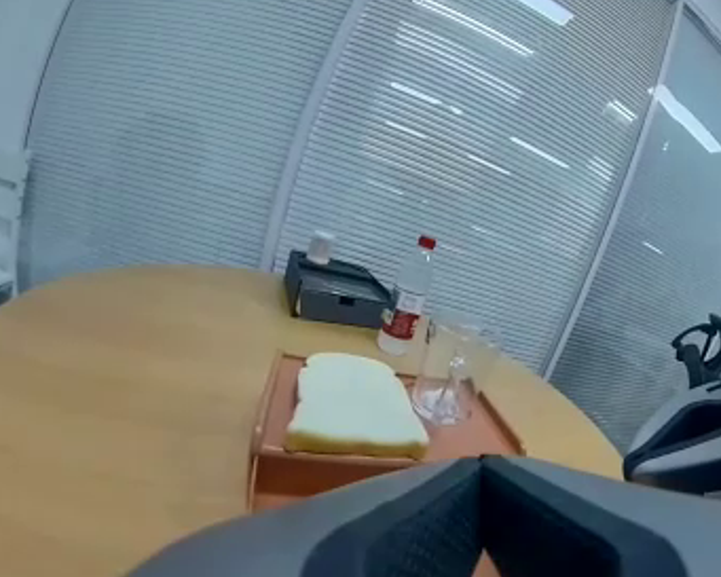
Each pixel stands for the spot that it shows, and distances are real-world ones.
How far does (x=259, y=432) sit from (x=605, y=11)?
5.067ft

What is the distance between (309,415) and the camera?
0.804 ft

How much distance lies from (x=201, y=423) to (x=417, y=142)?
888 mm

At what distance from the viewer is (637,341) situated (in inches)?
40.61

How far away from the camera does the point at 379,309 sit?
2.273 ft

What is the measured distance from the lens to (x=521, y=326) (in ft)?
3.417

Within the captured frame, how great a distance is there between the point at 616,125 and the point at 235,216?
52.69 inches

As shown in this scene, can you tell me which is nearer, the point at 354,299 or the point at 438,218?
the point at 354,299

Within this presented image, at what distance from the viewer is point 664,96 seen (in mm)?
762

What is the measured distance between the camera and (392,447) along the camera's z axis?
0.240m

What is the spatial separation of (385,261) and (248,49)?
781mm

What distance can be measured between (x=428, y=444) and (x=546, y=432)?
0.330m

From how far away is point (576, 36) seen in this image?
0.764 m

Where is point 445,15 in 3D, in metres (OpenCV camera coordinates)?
(0.197, -0.861, 0.805)

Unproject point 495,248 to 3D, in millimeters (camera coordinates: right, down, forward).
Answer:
(438, -137, 979)

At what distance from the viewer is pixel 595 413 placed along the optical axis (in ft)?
3.731

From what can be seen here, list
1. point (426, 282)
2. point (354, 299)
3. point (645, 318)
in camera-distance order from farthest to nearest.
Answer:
point (645, 318) → point (354, 299) → point (426, 282)

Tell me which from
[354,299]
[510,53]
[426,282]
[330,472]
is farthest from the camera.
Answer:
[510,53]

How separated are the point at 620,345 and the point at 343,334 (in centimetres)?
120.4

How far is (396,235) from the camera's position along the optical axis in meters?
0.989

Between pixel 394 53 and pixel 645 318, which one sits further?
pixel 645 318

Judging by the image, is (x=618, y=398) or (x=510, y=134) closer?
(x=510, y=134)

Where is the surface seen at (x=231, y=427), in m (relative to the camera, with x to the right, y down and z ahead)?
(-0.142, 0.143, 0.333)
